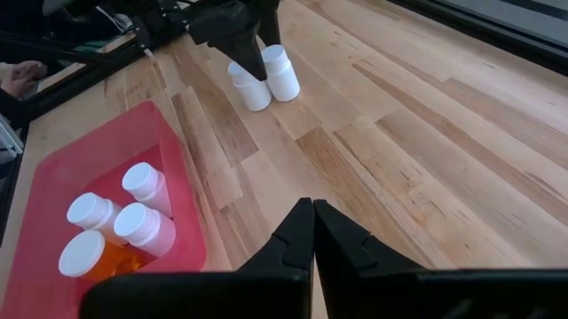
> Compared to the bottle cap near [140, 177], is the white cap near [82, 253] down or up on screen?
down
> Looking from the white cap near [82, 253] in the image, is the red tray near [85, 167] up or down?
up
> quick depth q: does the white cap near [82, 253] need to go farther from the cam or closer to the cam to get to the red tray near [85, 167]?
farther
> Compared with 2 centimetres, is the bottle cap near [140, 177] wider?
yes
